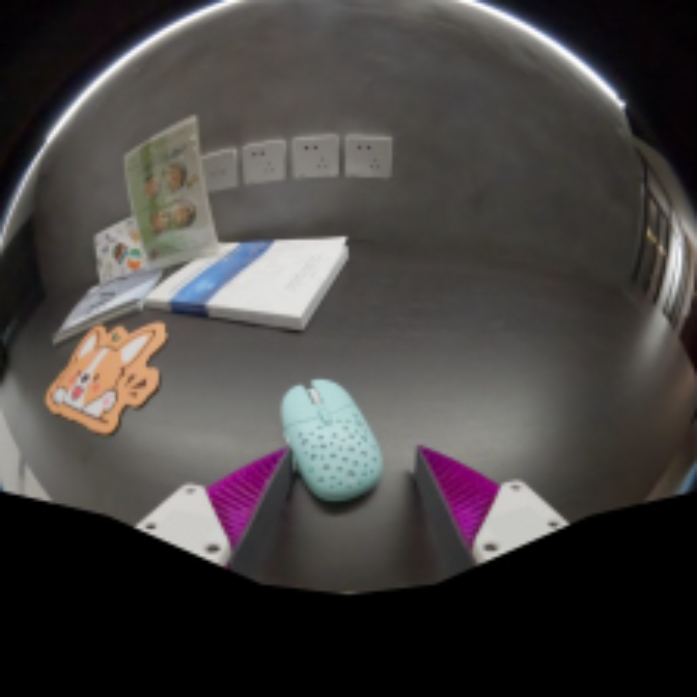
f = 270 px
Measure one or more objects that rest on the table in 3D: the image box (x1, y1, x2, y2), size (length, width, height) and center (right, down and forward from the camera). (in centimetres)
mint green computer mouse: [280, 380, 383, 501], [8.6, 5.2, 4.5], [-1.4, 6.8, 18.1] cm

